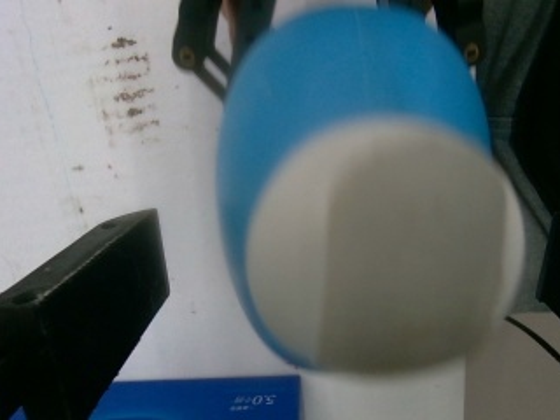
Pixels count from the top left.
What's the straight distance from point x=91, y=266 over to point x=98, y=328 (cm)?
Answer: 1.4 cm.
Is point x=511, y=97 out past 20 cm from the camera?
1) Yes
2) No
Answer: 1) Yes
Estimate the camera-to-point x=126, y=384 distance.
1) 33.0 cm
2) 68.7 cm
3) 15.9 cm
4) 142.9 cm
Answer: 1) 33.0 cm
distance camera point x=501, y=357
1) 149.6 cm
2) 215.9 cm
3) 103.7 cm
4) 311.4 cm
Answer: 3) 103.7 cm
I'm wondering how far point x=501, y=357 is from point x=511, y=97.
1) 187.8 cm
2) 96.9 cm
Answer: 2) 96.9 cm
